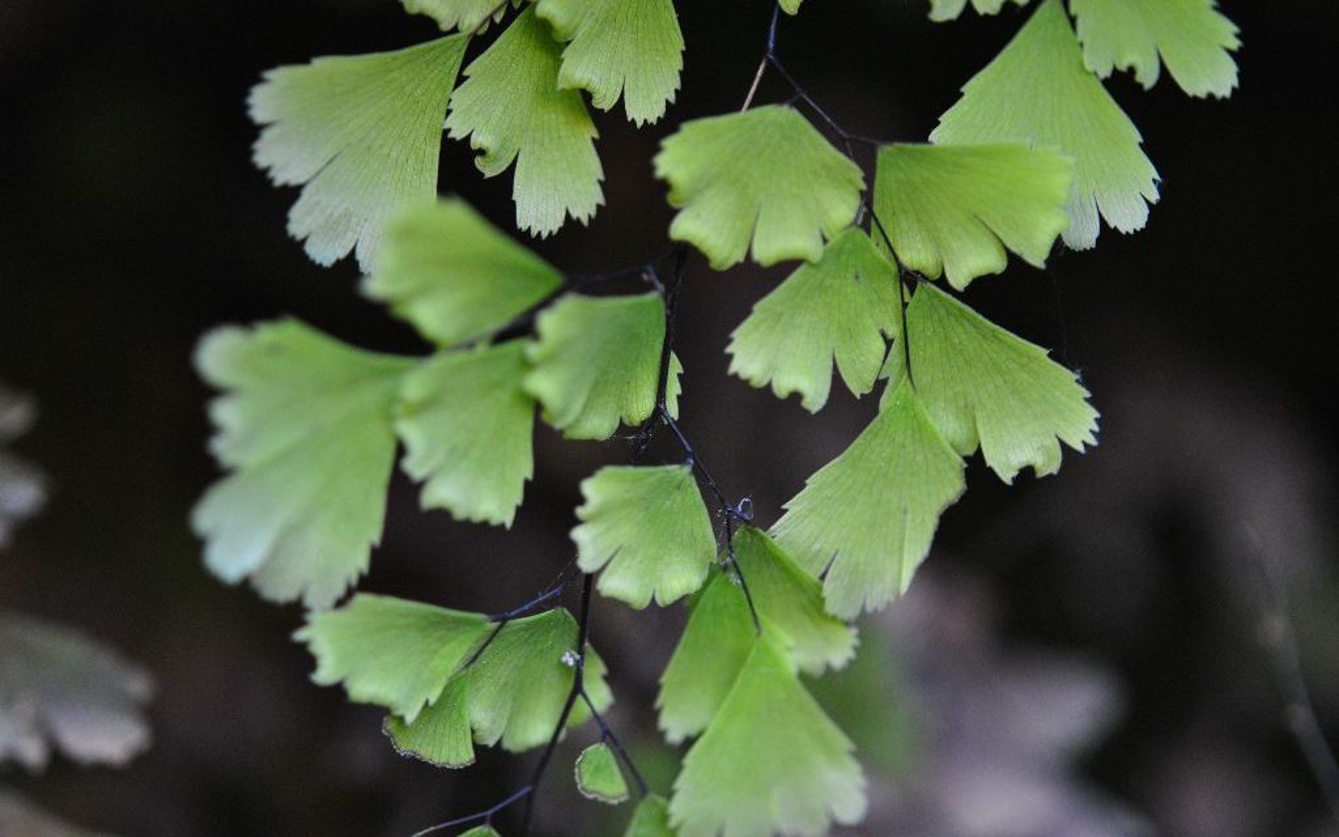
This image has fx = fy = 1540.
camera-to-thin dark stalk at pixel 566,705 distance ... 11 centimeters
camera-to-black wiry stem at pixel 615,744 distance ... 11 centimeters
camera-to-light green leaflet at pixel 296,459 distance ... 9 centimeters
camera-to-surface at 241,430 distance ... 9 centimeters
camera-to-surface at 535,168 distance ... 11 centimeters
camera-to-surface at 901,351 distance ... 10 centimeters
